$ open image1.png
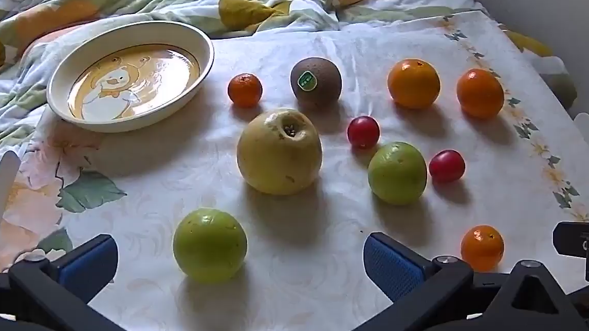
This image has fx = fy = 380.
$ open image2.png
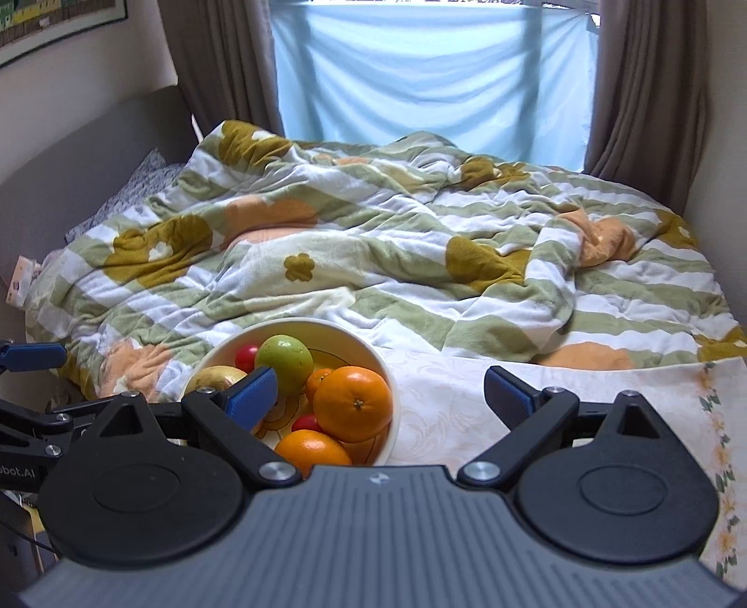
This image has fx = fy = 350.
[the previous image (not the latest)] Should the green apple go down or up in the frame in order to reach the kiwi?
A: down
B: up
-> B
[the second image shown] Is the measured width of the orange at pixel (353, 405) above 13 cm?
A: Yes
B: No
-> B
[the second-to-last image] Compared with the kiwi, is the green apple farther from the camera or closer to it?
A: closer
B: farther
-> A
